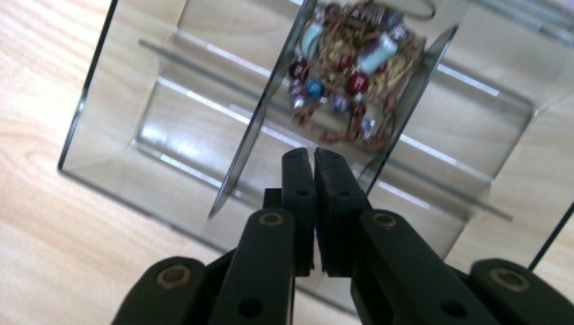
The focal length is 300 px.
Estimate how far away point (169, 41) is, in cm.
15.1
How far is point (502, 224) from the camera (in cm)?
14.8
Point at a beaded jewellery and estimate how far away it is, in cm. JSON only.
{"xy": [354, 76], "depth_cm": 13.9}
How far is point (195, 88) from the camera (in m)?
0.153
